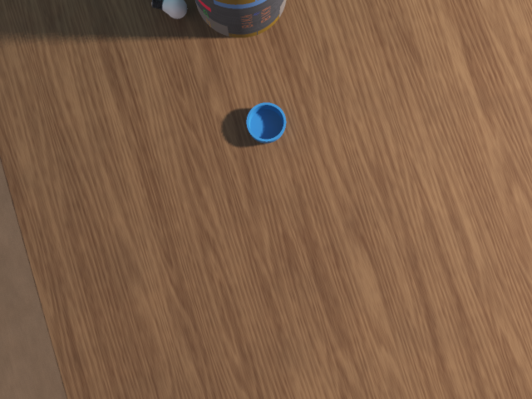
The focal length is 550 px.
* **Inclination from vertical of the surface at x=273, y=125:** 90°
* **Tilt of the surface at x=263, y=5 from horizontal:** 90°
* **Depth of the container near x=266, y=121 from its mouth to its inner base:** 0.7 in
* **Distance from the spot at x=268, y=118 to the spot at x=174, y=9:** 6.8 in
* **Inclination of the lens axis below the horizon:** 85°
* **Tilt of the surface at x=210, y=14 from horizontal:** 89°
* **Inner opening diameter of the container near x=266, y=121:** 1.6 in
